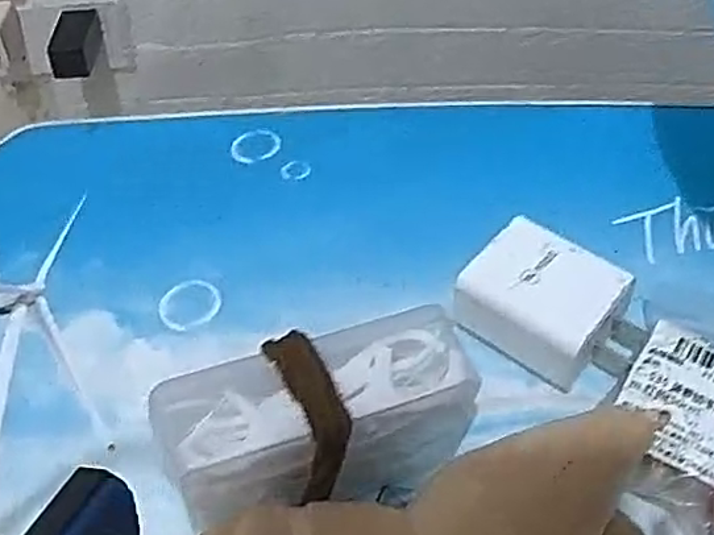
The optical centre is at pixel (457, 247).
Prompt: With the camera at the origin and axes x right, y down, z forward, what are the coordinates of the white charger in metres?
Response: 0.022, 0.015, 0.241

